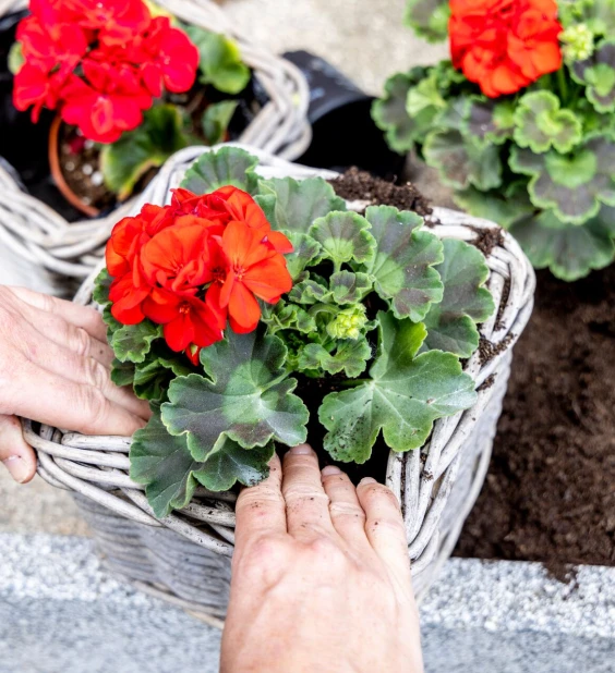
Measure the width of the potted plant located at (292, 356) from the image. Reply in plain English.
roughly 0.238 metres
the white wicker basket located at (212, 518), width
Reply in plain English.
Just about 0.243 metres.
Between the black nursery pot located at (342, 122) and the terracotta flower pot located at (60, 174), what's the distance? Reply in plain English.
Estimated: 0.197 metres.
